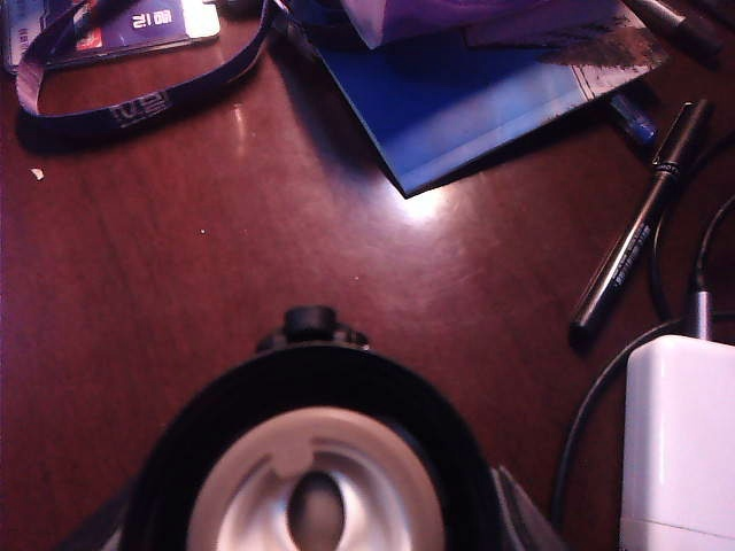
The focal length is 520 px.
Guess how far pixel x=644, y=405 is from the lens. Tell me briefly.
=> Close to 180 mm.
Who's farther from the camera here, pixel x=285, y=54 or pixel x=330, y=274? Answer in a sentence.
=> Pixel x=285, y=54 sits farther back.
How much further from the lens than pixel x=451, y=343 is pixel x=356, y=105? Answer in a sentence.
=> I'd say 40 mm.
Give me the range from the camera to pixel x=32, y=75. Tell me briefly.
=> Approximately 251 mm.
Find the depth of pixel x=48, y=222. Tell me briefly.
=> Roughly 228 mm.
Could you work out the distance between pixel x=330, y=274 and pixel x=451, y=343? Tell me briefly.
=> Best guess: 58 mm.
